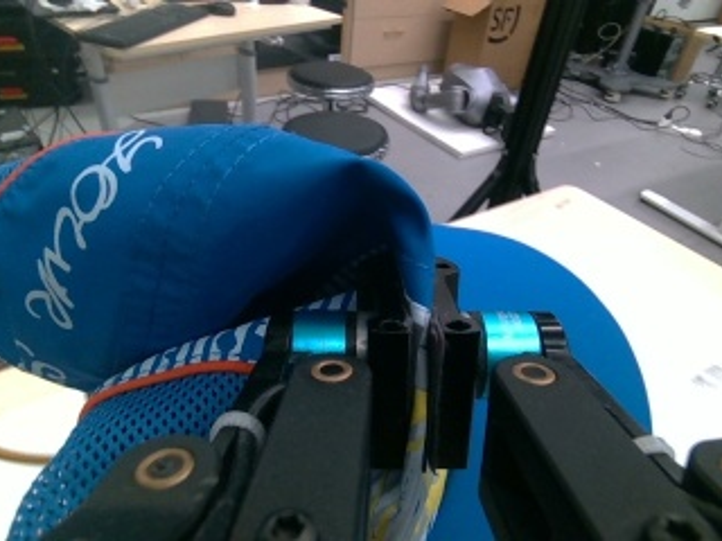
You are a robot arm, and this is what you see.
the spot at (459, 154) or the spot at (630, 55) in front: the spot at (459, 154)
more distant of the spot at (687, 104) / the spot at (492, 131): the spot at (687, 104)
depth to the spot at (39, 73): 2.31 metres
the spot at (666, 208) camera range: 2.18 metres
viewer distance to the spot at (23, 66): 2.26 metres
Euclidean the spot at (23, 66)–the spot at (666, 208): 3.04 metres
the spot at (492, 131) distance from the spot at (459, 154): 0.32 metres
